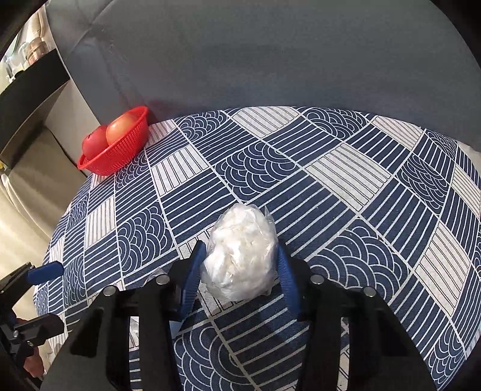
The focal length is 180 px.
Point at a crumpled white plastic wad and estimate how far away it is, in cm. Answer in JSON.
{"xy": [240, 256], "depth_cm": 9.6}
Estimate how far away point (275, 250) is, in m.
0.106
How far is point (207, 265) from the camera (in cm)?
10.0
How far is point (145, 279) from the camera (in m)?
0.148
